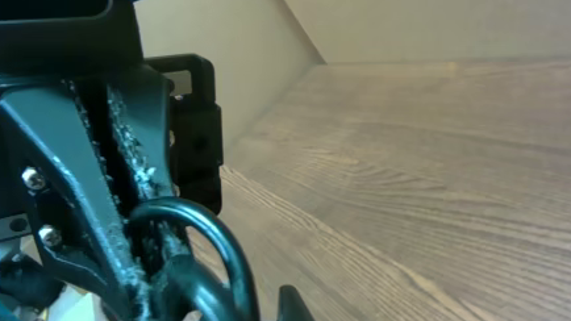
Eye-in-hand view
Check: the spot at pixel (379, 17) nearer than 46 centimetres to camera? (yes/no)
No
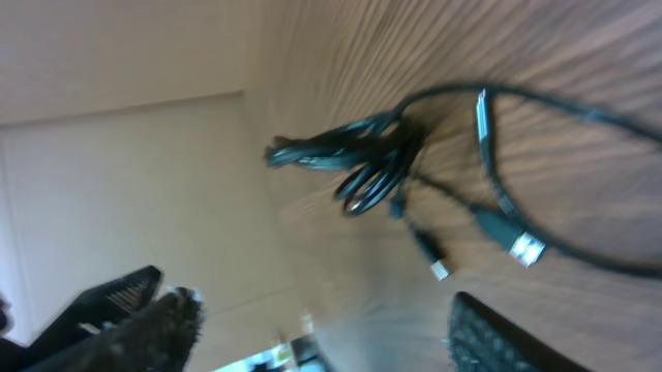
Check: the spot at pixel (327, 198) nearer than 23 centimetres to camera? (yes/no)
No
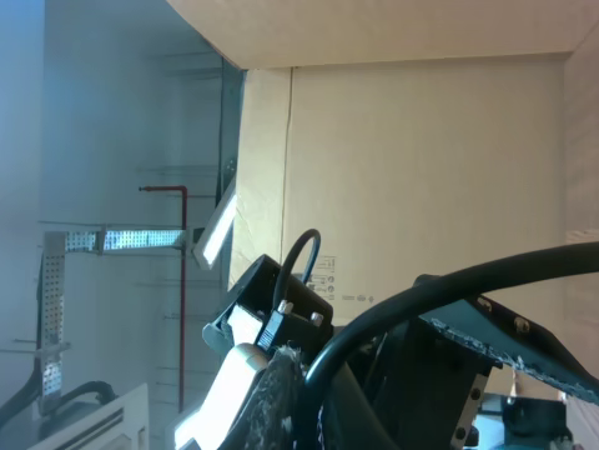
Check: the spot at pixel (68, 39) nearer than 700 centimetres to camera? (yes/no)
Yes
